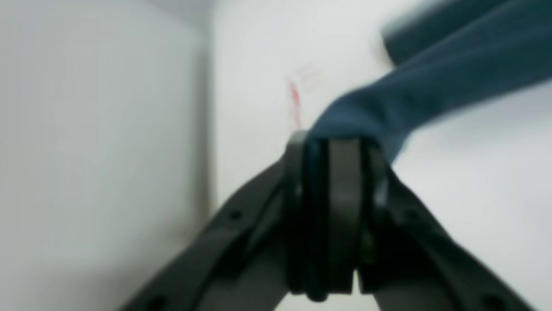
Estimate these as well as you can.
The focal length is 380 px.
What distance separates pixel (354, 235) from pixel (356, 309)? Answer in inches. 10.5 inches.
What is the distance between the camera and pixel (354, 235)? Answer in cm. 8.9 centimeters.
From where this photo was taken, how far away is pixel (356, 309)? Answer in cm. 32.4 centimeters.
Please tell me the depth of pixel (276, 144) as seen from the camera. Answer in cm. 44.4 centimeters.
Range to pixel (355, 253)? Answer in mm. 91 millimeters.
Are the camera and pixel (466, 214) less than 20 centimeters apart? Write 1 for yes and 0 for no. 0
